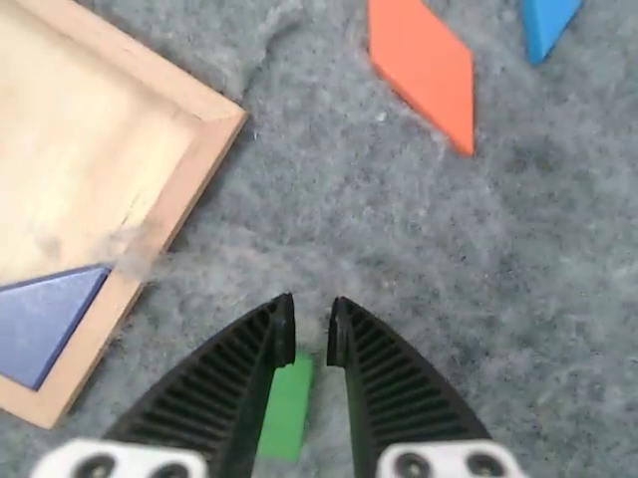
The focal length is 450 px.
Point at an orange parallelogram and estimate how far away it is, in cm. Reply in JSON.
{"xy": [421, 68], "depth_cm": 15.5}
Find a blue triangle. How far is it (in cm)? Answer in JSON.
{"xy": [546, 23], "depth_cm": 16.0}
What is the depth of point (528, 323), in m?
0.170
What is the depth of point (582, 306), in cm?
17.2
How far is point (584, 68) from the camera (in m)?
0.168
